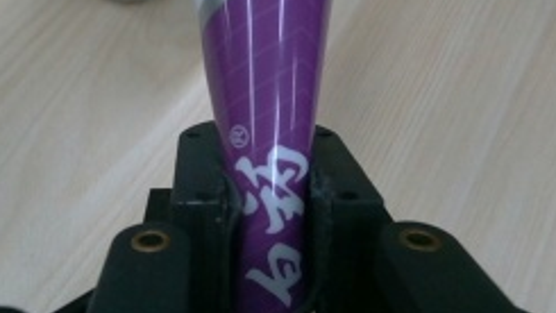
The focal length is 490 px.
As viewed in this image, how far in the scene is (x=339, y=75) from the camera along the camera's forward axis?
0.717 ft

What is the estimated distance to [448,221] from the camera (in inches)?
8.12

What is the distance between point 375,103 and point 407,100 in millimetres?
14

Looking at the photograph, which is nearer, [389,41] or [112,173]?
[112,173]

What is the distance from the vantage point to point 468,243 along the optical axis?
0.205 meters

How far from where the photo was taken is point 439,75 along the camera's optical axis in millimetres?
227

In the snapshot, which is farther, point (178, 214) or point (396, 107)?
point (396, 107)

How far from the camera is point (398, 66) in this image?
0.738 ft

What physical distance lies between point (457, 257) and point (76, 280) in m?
0.147

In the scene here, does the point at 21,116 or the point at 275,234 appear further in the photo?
the point at 21,116

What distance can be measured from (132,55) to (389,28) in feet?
0.383

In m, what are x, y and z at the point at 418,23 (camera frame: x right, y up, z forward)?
(0.064, 0.062, 0.234)

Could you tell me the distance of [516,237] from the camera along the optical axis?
20.9 centimetres

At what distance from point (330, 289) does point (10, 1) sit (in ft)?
0.659

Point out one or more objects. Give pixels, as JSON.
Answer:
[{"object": "tube", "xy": [268, 69]}]

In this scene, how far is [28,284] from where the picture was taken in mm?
171

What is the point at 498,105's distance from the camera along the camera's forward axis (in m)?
0.227

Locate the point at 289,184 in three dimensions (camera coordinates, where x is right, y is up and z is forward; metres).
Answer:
(0.001, -0.004, 0.077)
